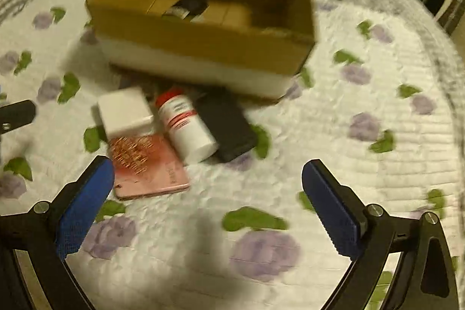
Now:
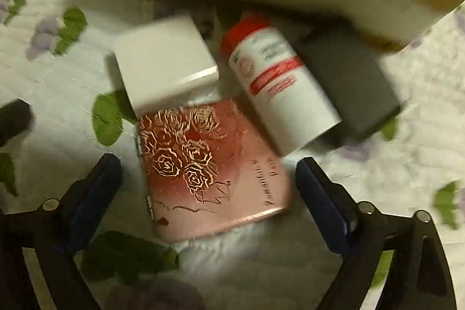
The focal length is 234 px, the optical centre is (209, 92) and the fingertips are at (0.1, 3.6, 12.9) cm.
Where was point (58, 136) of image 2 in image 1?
[61, 149]
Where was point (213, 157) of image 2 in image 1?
[146, 160]
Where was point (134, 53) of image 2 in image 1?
[109, 106]
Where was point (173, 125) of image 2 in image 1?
[127, 144]
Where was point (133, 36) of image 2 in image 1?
[109, 97]
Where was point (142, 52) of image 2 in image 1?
[113, 106]
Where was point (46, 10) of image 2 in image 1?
[50, 71]
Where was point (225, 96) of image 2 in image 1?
[156, 131]
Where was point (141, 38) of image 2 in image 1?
[113, 98]
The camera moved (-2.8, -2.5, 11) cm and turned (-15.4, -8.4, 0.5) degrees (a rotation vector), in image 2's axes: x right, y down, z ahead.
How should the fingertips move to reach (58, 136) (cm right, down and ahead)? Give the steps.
In image 1: (61, 149)
Lens distortion: too large to triangulate
Depth ≈ 11.6 cm
Right of the camera ≈ -8.9 cm
Down from the camera ≈ 2.6 cm
Offset = (right, down, depth) - fingertips = (-8.9, 2.6, 11.6) - (0.1, 3.6, 12.9) = (-9.0, -1.0, -1.3) cm
Between the fingers? no
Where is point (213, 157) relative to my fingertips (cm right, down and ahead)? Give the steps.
In image 1: (146, 160)
Lens distortion: too large to triangulate
Depth ≈ 10.6 cm
Right of the camera = (x - centre x) × depth / focal length = (213 - 209) × 10.6 / 234 = 0.2 cm
Down from the camera = (y - centre y) × depth / focal length = (157 - 92) × 10.6 / 234 = 2.9 cm
Offset = (right, down, depth) - fingertips = (0.2, 2.9, 10.6) - (0.1, 3.6, 12.9) = (0.1, -0.7, -2.3) cm
Between the fingers? maybe
